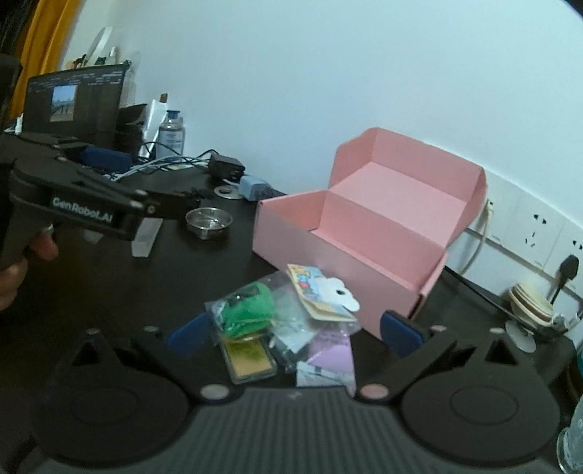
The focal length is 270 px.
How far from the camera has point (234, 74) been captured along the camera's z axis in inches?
19.39

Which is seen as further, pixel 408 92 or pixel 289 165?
pixel 289 165

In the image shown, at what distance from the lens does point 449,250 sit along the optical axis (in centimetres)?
36.8

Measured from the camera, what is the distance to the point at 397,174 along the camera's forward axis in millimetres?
367

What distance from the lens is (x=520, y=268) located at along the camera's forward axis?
0.994 ft

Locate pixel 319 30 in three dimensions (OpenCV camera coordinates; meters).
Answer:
(0.045, -0.389, 0.365)

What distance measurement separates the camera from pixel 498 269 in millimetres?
327

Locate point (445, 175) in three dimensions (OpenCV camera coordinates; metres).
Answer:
(0.214, -0.102, 0.328)

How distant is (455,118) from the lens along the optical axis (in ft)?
1.003

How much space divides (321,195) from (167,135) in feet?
1.591

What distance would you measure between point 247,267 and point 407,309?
6.20 inches

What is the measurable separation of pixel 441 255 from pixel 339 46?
0.373 meters

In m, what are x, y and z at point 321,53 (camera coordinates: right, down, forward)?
(0.049, -0.340, 0.380)

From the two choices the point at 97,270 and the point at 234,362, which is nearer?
the point at 234,362

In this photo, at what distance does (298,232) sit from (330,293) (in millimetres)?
68

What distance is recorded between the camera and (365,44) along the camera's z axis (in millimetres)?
336

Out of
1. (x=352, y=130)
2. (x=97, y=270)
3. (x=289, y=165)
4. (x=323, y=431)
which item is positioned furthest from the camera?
(x=289, y=165)

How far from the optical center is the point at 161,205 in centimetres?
16.2

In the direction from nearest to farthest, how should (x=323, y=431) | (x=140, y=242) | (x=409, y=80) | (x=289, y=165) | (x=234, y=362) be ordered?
(x=323, y=431), (x=234, y=362), (x=140, y=242), (x=409, y=80), (x=289, y=165)

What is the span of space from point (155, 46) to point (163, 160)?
44.7cm

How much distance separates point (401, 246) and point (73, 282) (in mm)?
348

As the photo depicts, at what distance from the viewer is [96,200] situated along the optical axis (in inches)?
4.02

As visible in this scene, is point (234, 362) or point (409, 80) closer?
point (234, 362)
